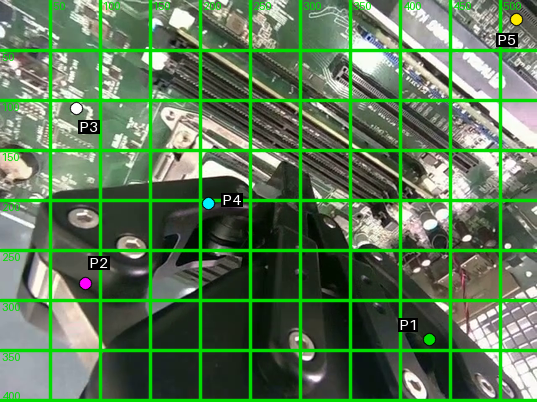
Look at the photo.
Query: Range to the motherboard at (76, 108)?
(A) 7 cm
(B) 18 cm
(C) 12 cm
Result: (B)
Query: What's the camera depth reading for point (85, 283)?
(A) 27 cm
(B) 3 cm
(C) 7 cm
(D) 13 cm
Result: (C)
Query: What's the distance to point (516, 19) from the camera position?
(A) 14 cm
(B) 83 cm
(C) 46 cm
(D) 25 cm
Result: (A)
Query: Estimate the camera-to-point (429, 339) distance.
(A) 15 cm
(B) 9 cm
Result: (B)
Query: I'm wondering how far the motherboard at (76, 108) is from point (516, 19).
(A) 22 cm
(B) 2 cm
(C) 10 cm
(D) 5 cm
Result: (A)
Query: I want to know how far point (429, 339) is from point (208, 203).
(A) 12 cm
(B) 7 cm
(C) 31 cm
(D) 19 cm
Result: (B)
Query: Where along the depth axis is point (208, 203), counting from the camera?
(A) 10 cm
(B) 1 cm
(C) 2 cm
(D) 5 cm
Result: (A)
